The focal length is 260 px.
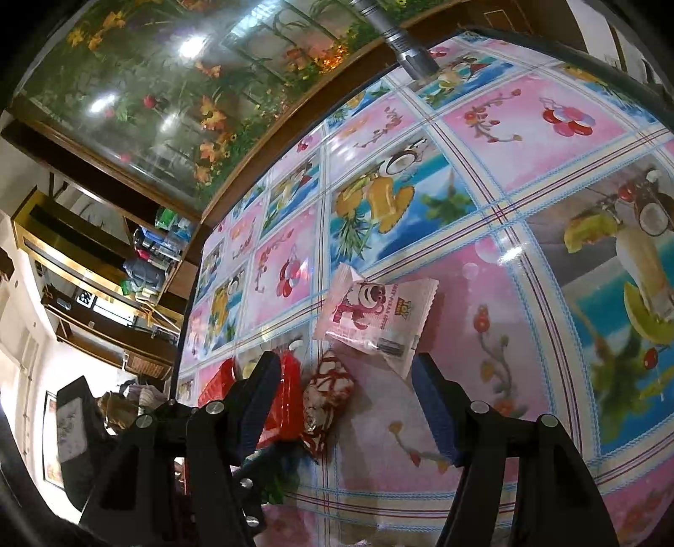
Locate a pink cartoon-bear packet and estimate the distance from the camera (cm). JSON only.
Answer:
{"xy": [375, 318], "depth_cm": 13.6}

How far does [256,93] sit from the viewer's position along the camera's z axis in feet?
2.917

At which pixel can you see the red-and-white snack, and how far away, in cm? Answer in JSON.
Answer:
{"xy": [328, 399], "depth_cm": 15.1}

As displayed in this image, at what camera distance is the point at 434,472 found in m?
0.098

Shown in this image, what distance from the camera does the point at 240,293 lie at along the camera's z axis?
341 mm

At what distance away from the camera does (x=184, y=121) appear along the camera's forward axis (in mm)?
894

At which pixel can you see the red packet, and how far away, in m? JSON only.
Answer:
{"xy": [287, 394], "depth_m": 0.160}

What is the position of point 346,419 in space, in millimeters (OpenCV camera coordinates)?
(2, 81, 147)

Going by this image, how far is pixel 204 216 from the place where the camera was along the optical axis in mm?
1306

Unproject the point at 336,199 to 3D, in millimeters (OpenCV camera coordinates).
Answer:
(-8, -95, 261)

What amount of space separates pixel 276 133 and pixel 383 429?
3.987 feet

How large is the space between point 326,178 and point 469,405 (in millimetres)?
296

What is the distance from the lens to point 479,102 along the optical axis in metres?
0.171

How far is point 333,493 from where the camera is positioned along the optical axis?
127mm

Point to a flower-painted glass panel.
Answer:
(188, 84)

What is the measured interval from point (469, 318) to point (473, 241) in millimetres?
47

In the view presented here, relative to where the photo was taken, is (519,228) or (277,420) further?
(277,420)

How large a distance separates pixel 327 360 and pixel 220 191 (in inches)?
53.06

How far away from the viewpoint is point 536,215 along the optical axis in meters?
0.111

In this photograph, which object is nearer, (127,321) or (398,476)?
(398,476)

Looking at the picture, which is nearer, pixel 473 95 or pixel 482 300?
pixel 482 300
